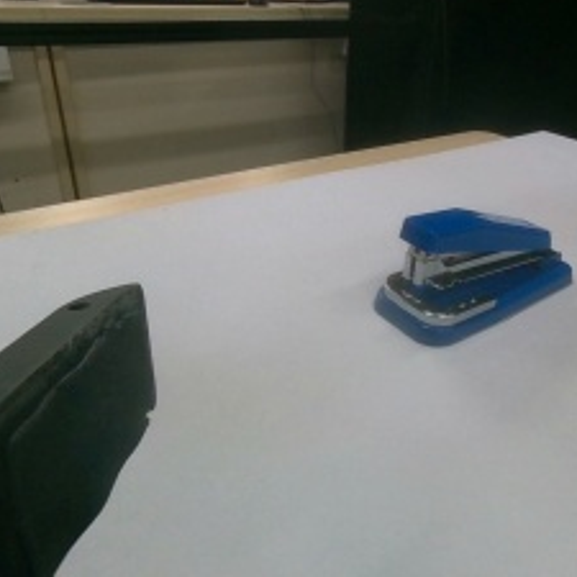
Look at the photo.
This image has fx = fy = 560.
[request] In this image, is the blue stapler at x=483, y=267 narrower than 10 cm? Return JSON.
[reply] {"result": true}
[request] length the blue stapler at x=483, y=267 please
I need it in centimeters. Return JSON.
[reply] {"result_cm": 11}
